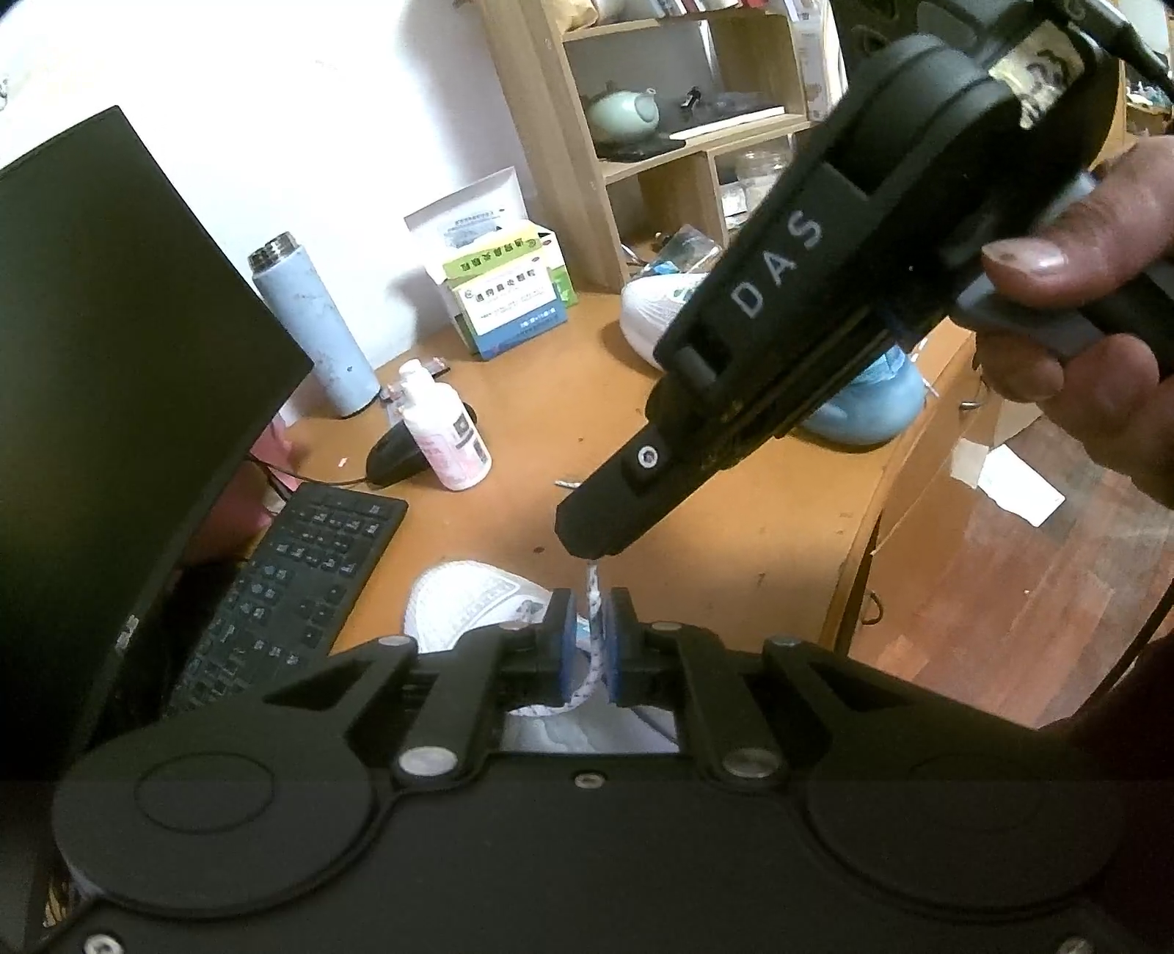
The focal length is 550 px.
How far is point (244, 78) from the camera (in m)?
0.39
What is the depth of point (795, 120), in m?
0.57
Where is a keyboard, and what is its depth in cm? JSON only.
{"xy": [279, 617], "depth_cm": 35.2}
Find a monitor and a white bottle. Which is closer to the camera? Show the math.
Monitor: at (144, 365), depth ≈ 27.8 cm
White bottle: at (434, 412), depth ≈ 38.3 cm
Depths: 27.8 < 38.3
Closer: monitor
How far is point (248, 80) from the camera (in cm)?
39.0
